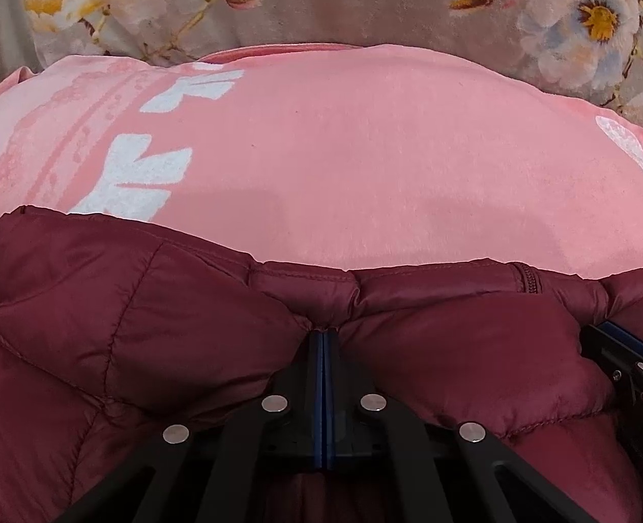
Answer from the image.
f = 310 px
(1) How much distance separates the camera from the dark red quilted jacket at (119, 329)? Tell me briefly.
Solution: It's 3.6 in away.
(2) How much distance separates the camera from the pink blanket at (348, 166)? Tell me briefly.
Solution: It's 8.1 in away.
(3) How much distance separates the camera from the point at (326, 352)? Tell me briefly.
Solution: It's 4.0 in away.
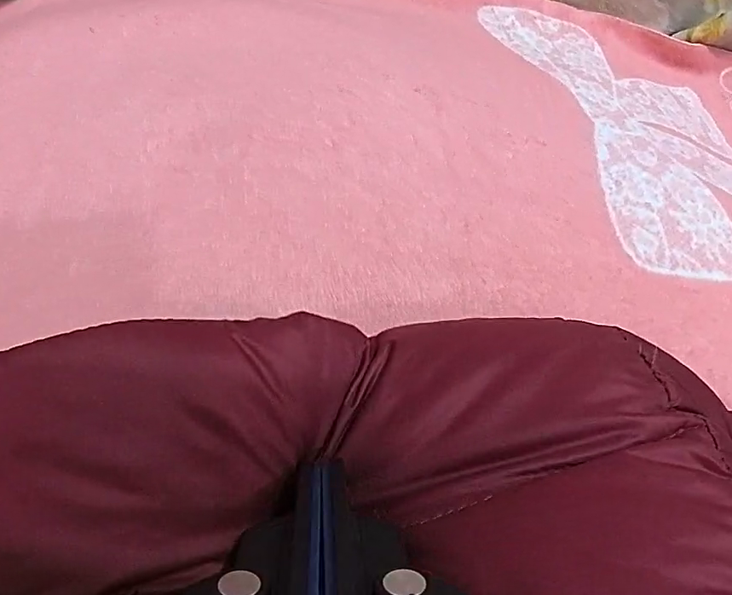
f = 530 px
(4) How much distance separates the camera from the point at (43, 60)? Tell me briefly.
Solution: It's 9.0 in away.
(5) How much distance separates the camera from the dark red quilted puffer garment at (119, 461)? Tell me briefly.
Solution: It's 3.7 in away.
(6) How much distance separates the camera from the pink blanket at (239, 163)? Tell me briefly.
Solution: It's 8.3 in away.
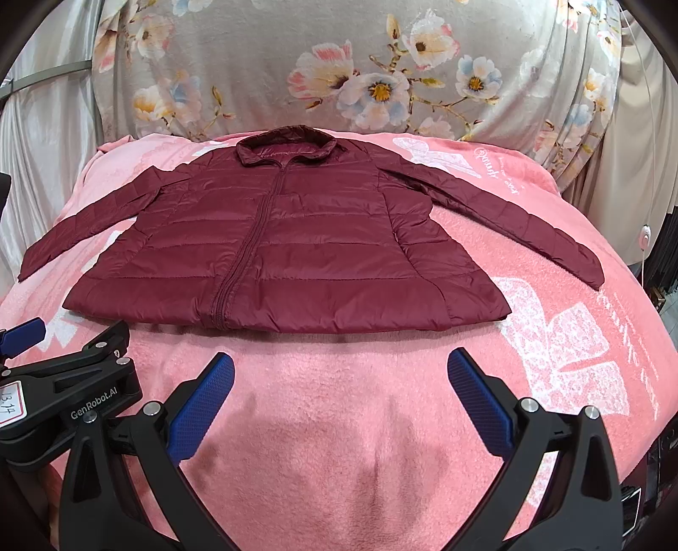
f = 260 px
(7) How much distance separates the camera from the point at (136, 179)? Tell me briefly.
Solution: It's 17.7 in away.
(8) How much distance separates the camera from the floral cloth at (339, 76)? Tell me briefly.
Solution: It's 21.8 in away.
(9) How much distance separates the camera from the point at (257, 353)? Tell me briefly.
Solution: It's 8.0 in away.
